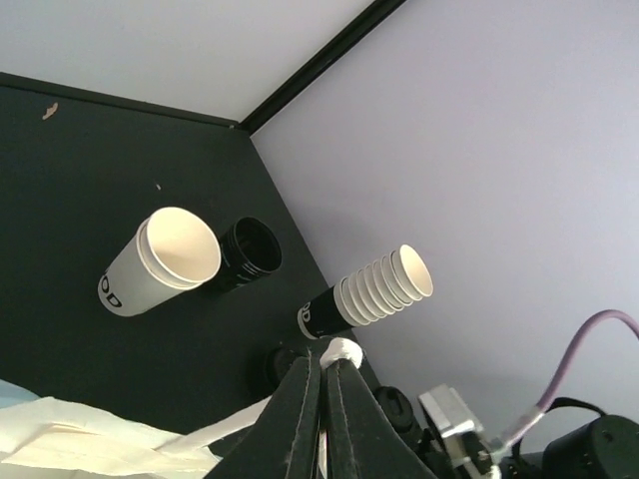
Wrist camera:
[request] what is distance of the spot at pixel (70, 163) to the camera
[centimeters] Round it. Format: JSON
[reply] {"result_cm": 49}
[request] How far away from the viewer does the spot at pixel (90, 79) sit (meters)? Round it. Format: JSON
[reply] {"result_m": 0.57}
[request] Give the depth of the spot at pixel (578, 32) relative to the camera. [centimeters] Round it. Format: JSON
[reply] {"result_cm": 62}
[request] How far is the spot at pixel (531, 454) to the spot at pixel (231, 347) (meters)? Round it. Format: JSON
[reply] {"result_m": 0.38}
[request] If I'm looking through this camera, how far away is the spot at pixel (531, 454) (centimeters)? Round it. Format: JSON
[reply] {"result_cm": 32}
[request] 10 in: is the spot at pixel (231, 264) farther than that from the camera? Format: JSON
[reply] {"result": true}
